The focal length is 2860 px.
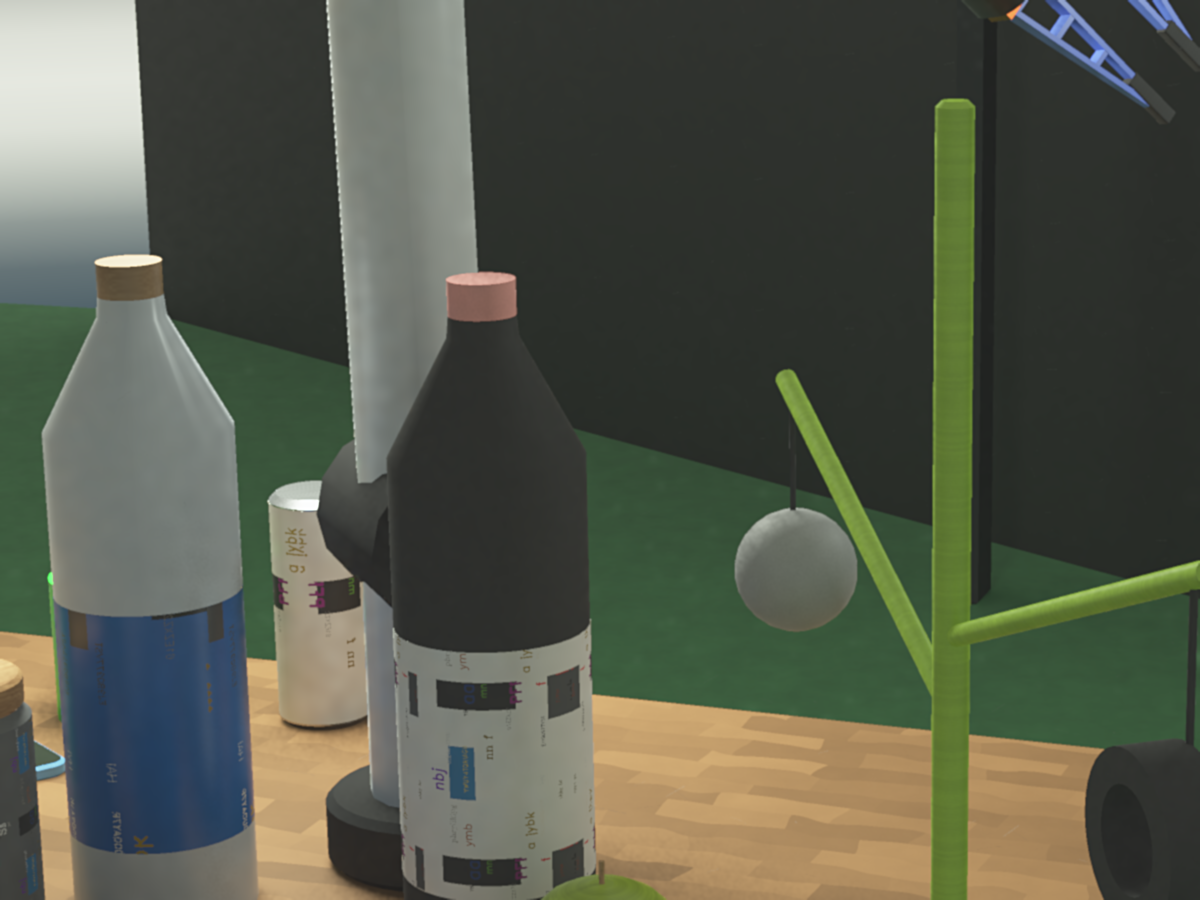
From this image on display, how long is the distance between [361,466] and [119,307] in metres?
0.14

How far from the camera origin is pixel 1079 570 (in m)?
4.33

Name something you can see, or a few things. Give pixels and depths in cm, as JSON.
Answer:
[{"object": "bottle", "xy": [149, 610], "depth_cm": 129.7}]

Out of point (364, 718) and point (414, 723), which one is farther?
point (364, 718)

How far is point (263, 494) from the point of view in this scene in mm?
4890

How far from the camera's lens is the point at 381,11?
129.4cm

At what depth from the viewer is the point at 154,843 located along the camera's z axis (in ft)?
4.34

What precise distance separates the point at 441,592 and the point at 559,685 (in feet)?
0.22

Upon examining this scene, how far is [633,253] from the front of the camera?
200.53 inches

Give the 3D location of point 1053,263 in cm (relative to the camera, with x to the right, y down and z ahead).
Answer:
(68.2, -28.0, 429.3)

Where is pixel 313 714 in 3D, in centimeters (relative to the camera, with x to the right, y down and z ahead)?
(-16.1, 14.9, 160.4)

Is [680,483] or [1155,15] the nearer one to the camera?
[1155,15]

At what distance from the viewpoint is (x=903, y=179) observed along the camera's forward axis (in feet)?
14.82

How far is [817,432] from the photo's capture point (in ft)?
3.55

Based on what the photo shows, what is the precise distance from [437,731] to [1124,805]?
1.585 ft

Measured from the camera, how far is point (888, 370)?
4.62 meters

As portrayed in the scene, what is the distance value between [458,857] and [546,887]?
0.137 feet

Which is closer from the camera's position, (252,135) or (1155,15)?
(1155,15)
